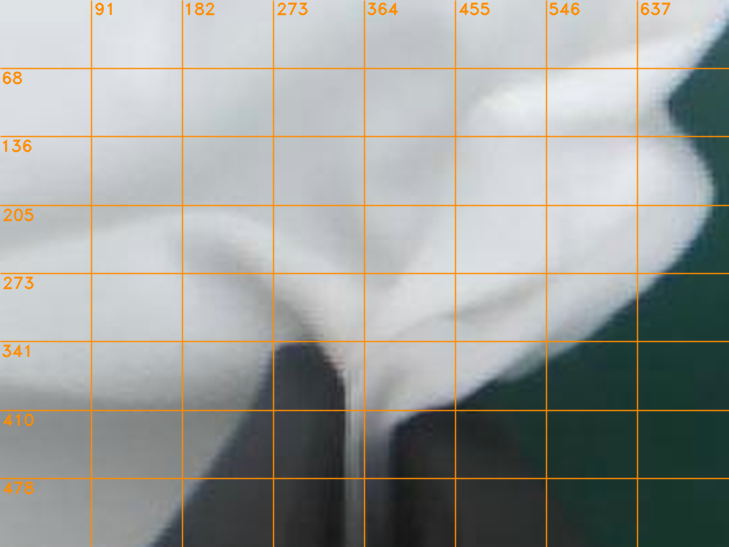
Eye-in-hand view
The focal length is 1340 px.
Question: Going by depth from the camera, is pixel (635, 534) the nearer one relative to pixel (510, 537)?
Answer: No.

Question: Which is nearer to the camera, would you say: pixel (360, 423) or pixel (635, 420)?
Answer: pixel (360, 423)

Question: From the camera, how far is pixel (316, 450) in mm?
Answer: 100

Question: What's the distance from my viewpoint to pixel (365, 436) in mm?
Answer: 110

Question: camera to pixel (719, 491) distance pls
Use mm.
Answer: 167

